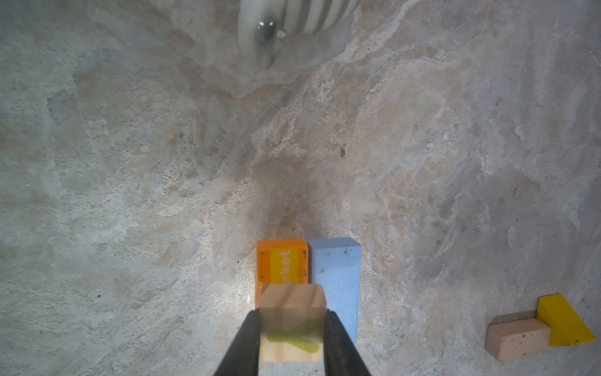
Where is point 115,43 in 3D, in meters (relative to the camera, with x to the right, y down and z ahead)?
(-0.114, -0.097, 0.138)

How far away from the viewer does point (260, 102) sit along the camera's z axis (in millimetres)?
156

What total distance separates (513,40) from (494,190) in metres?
0.118

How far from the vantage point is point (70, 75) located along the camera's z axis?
13.7 centimetres

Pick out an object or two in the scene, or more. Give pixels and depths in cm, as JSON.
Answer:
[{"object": "orange brick", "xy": [282, 263], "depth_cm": 11.5}, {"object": "pale lettered cube", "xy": [293, 339], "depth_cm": 9.3}]

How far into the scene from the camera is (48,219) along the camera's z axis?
0.488 ft

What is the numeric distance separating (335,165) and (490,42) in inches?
6.27

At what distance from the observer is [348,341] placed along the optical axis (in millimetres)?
73

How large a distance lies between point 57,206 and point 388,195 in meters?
0.252

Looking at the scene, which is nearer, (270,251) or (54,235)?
(270,251)

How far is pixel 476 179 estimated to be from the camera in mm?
193

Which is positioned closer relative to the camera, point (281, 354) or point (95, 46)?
point (281, 354)

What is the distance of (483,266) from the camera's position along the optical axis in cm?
21.0

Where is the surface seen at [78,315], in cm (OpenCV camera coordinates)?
(-16.4, 8.2, 16.2)

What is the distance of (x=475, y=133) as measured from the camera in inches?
7.30

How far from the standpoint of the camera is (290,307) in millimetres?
90

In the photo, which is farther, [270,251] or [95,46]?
[95,46]

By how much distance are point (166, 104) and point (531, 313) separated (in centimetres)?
40.4
